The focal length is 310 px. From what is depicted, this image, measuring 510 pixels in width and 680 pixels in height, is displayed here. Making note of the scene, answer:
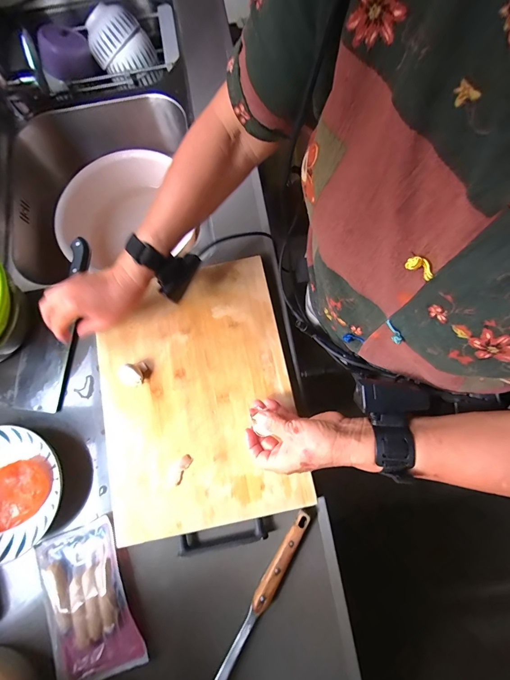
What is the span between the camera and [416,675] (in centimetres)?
44.5

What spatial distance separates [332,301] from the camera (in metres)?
0.320

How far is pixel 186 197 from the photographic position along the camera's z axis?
0.370 meters

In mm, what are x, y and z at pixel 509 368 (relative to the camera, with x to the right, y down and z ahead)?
(171, 19, 205)

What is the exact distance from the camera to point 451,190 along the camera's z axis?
0.166 m

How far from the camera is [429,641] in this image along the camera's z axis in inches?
19.17

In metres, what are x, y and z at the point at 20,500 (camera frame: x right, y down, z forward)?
(-0.331, 0.226, 0.431)

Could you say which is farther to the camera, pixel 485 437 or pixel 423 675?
pixel 423 675

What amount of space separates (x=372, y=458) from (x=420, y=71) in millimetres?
295

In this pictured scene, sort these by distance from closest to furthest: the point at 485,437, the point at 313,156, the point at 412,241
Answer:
the point at 412,241 < the point at 313,156 < the point at 485,437

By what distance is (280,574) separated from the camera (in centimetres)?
40.5

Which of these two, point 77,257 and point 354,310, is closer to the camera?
point 354,310

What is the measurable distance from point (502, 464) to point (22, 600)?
629 millimetres

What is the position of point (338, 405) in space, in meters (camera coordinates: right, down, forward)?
(0.186, 0.145, 0.680)

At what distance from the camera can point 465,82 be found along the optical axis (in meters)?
0.141

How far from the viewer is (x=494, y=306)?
18.4 centimetres

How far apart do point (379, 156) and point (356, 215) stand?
40mm

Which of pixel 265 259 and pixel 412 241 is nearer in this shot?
pixel 412 241

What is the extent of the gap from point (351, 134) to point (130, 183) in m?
0.679

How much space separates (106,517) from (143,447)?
11.3cm

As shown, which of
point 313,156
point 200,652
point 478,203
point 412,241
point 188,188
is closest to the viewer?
point 478,203

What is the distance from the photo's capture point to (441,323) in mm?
216

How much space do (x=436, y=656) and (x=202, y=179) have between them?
77.1 centimetres
